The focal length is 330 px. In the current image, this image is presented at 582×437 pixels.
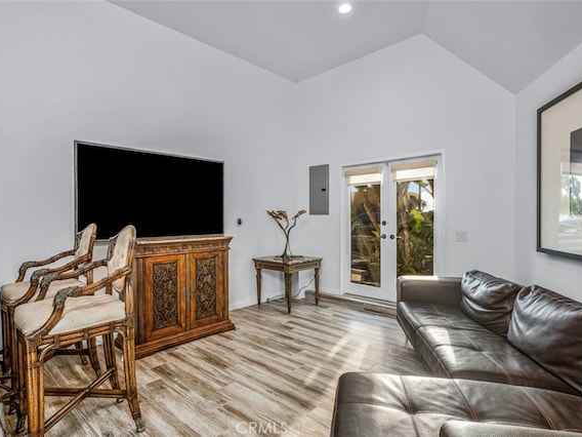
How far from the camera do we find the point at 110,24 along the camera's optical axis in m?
3.21

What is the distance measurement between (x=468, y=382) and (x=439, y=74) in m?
3.42

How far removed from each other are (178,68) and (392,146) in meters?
2.73

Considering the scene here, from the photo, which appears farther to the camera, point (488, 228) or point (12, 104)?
point (488, 228)

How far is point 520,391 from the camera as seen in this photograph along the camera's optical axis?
1.51m

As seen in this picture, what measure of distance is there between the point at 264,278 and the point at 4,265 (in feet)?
9.59

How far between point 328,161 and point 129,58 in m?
2.76

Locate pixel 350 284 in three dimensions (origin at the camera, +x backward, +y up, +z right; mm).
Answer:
(-4718, -934, 843)

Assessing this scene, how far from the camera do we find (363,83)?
4483mm

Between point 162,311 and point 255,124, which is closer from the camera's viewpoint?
point 162,311

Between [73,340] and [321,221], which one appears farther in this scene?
[321,221]

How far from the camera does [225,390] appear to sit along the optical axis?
2.32 m

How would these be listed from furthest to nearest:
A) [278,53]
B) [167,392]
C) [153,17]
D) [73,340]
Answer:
1. [278,53]
2. [153,17]
3. [167,392]
4. [73,340]

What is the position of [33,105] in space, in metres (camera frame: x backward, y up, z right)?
(-2.76, 0.96, -2.20)

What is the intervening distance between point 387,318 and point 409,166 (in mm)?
1847

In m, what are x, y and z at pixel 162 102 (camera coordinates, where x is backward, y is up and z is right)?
(-3.63, 1.29, -1.43)

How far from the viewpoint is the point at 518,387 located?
1555 millimetres

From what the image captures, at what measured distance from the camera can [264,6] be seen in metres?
3.39

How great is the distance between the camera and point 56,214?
2.88 metres

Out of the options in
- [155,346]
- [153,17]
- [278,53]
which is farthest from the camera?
[278,53]

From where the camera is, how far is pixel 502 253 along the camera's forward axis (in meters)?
3.46

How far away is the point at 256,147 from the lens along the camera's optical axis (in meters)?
4.67

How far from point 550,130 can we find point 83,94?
3984mm
